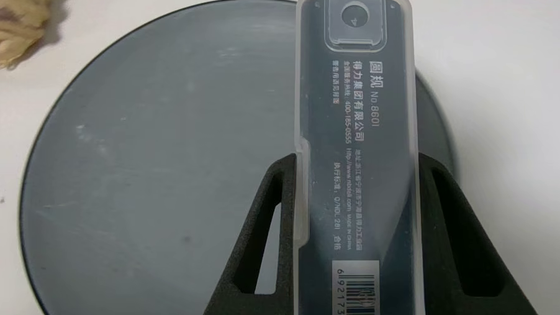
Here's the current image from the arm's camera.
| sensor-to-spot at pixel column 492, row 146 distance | 24.9 cm |
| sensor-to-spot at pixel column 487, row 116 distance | 26.0 cm |
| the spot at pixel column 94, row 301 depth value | 20.3 cm |
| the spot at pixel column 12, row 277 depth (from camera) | 22.8 cm |
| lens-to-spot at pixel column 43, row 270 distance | 20.7 cm |
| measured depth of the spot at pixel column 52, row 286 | 20.4 cm |
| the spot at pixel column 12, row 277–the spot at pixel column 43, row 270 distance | 3.7 cm |
